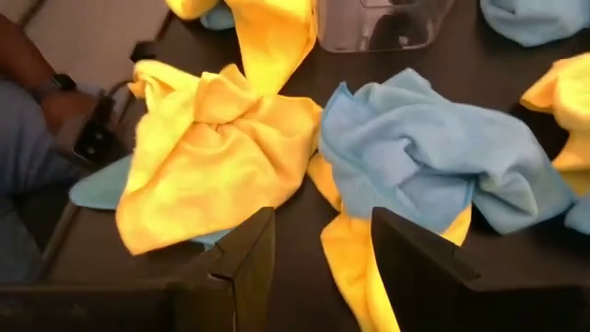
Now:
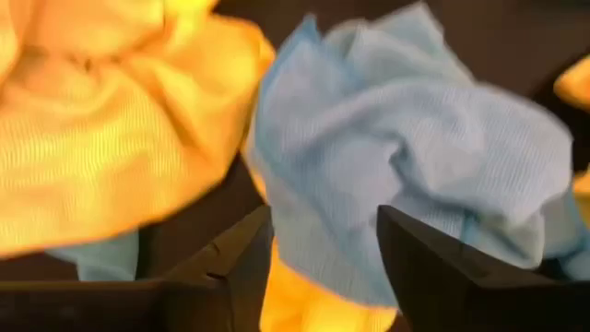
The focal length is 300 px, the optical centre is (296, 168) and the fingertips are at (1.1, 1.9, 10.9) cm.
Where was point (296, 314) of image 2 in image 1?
[363, 266]
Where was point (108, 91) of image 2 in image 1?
[230, 140]
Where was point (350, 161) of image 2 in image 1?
[379, 153]
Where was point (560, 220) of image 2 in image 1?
[548, 186]
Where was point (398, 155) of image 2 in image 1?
[409, 147]
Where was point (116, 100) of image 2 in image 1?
[233, 145]
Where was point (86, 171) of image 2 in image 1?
[219, 186]
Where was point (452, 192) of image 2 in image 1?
[453, 168]
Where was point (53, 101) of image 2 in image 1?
[201, 149]
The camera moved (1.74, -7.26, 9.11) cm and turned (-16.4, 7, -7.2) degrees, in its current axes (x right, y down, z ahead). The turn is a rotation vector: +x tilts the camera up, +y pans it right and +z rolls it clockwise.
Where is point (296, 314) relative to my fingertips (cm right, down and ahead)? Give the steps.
Same point in image 1: (363, 266)
Lens distortion: small
Corrected for the turn = (363, 266) rotated by (16.4, -7, 7.2) degrees = (316, 181)
Parallax in y = 181 - 314 = -133 px
Pixels from centre = 181 - 168 = 13 px
Depth = (focal length * move down - pixels from centre * move ahead) / parallax = (300 * (-7.26) - 13 * 9.11) / (-133) = (-2178 - 118.43) / (-133) = -2296.43 / (-133) = 17.3 cm
Right of the camera = (x - centre x) * depth / focal length = (296 - 296) * 17.3 / 300 = 0.0 cm
Down from the camera = (y - centre y) * depth / focal length = (314 - 168) * 17.3 / 300 = 8.4 cm
From the fingertips = (right, down, depth) - fingertips = (0.0, 8.4, 17.3) - (1.1, 1.9, 10.9) = (-1.1, 6.5, 6.4) cm
Between the fingers? no
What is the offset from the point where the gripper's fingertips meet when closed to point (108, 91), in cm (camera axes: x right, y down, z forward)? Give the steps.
Same point in image 1: (230, 140)
Lens distortion: small
Corrected for the turn = (230, 140) rotated by (16.4, -7, 7.2) degrees = (194, 34)
Parallax in x = 194 - 108 = 86 px
Pixels from centre = 194 - 296 = -102 px
Depth = (focal length * move right - pixels from centre * move ahead) / parallax = (300 * 1.74 - (-102) * 9.11) / 86 = (522 - (-929.22)) / 86 = 1451.22 / 86 = 16.9 cm
Right of the camera = (x - centre x) * depth / focal length = (108 - 296) * 16.9 / 300 = -10.6 cm
Down from the camera = (y - centre y) * depth / focal length = (91 - 168) * 16.9 / 300 = -4.3 cm
From the fingertips = (right, down, depth) - fingertips = (-10.6, -4.3, 16.9) - (1.1, 1.9, 10.9) = (-11.7, -6.2, 6.0) cm
Between the fingers? no
